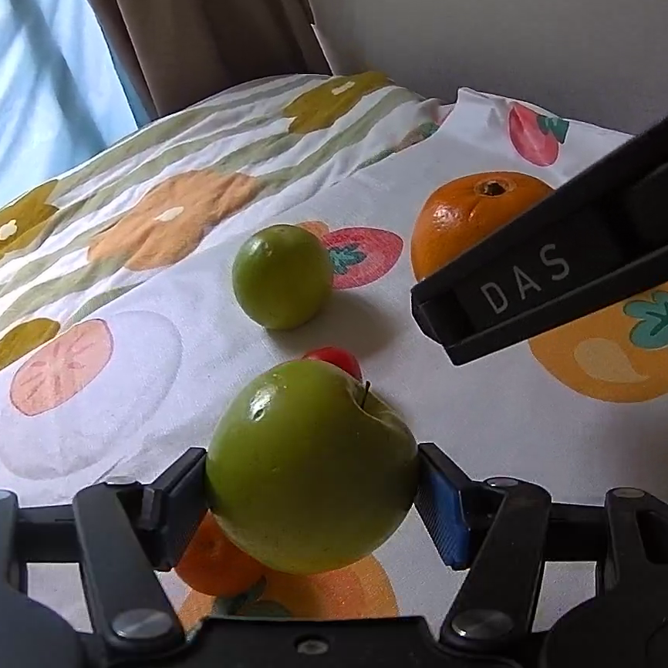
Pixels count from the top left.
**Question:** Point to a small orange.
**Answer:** (x=215, y=558)

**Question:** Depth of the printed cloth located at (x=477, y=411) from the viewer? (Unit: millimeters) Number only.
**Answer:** 224

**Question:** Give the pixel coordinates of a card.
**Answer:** can't see any card

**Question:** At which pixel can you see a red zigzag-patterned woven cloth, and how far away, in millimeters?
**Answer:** not found

